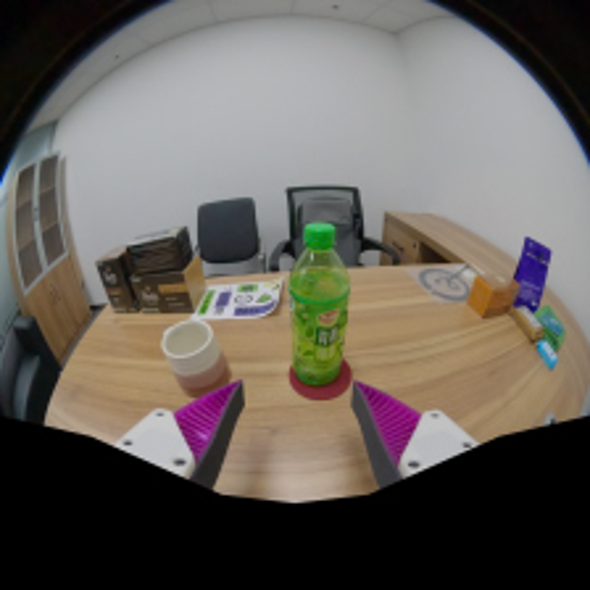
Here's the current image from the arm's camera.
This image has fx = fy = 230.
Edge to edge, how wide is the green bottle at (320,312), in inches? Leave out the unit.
2
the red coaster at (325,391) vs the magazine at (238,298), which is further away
magazine
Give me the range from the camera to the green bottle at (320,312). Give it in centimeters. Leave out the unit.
22
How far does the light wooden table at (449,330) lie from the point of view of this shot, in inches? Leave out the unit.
14
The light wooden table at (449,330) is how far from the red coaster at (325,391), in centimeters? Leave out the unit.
27
